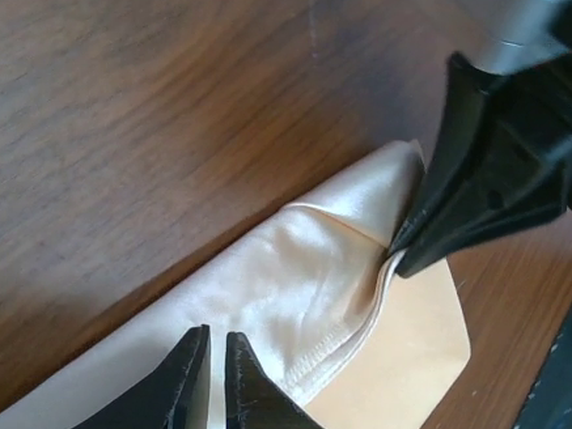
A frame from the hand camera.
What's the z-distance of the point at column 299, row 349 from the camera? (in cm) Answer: ~22.0cm
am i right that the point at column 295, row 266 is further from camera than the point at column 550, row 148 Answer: yes
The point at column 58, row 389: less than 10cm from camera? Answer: no
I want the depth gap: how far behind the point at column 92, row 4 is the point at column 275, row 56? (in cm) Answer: ~5.8cm
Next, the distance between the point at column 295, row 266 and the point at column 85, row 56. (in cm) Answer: ~11.4cm
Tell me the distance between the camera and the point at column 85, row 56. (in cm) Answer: ~16.4cm
